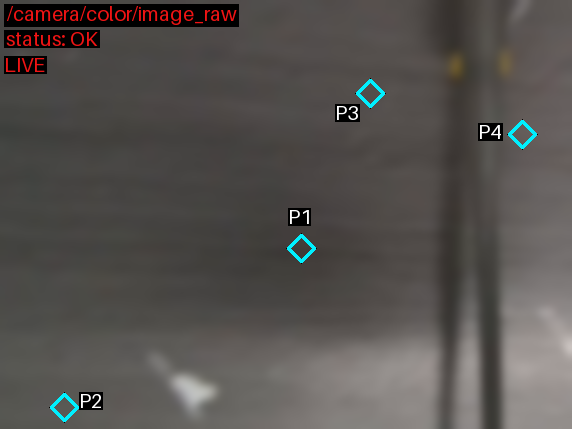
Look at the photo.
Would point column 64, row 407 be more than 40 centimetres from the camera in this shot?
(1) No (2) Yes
1
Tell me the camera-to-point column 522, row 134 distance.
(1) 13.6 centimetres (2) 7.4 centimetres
1
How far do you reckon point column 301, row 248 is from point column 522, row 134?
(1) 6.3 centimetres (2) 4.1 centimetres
1
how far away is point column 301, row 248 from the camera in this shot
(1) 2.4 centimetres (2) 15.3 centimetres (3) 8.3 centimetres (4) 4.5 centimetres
2
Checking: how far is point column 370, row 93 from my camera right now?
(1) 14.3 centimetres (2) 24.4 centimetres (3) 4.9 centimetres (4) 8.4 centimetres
1
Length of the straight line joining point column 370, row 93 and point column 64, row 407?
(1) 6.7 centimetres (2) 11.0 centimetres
2
